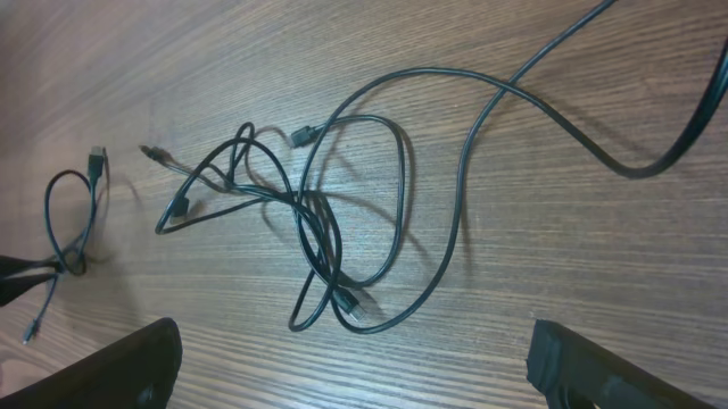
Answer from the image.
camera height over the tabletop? The camera is at 205 mm.
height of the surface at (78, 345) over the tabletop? It's 0 mm up.
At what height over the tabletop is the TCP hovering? The tips are 122 mm up.
